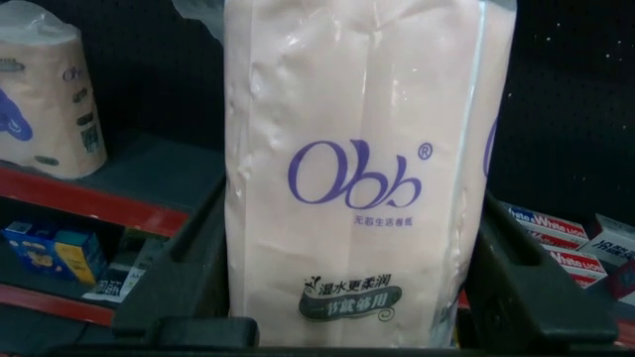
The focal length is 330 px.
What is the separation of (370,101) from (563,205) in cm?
74.2

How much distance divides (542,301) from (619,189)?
0.740 meters

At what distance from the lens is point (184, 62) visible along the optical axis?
568 mm

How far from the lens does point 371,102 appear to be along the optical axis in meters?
0.069

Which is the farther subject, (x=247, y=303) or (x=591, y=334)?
(x=247, y=303)

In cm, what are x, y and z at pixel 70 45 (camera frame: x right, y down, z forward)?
(-27.2, -14.8, 34.8)

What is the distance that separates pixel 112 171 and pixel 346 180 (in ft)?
1.630

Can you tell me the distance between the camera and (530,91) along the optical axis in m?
0.547

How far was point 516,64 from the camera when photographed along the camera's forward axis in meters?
0.526

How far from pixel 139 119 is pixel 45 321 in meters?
0.815

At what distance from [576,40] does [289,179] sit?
0.612m

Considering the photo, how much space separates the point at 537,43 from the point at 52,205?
0.757m

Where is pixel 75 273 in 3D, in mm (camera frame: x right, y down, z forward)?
(-539, 206, 705)

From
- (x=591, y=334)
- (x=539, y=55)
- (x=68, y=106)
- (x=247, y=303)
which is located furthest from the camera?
(x=539, y=55)

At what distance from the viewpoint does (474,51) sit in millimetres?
70

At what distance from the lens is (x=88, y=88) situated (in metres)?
0.391

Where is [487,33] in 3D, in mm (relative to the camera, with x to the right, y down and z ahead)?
(37, -32, 70)

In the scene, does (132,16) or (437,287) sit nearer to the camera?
(437,287)

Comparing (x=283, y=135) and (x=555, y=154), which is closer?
(x=283, y=135)

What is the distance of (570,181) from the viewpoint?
0.618 meters

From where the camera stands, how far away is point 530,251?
0.083 metres

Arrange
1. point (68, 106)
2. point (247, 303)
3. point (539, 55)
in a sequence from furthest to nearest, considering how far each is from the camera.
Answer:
point (539, 55) → point (68, 106) → point (247, 303)

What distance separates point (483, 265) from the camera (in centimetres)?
8.8
